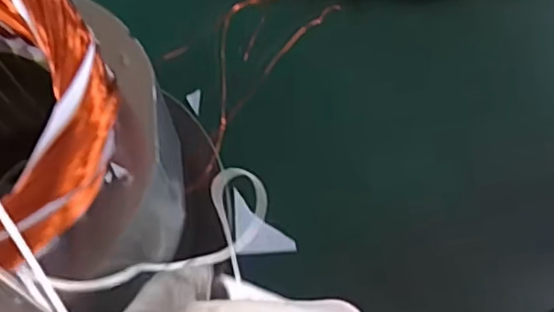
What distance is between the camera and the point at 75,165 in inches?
7.47

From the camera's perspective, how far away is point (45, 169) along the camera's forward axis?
185 millimetres

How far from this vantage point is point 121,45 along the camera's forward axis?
234mm

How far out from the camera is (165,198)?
28.6cm

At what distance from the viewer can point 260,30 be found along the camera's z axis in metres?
0.374

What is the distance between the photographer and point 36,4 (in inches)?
8.08

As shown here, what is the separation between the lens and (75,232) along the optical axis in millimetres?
217

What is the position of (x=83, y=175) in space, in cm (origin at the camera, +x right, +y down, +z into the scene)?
(-6.5, 0.6, 19.1)

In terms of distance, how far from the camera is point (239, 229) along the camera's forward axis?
32.8 centimetres

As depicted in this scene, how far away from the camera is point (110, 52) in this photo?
0.231 m
